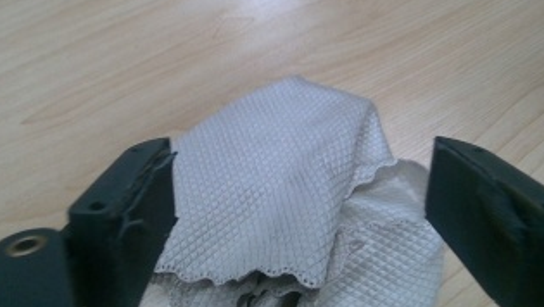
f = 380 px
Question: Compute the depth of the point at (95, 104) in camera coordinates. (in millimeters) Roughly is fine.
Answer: 218 millimetres

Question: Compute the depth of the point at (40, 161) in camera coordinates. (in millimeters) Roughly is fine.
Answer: 199 millimetres

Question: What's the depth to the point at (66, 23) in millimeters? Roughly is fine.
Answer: 253 millimetres

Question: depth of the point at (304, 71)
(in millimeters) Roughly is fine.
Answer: 231 millimetres

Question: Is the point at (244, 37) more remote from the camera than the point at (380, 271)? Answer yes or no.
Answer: Yes

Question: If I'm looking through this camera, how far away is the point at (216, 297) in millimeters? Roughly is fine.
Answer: 153 millimetres

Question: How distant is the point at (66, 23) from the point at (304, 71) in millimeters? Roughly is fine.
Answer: 170 millimetres

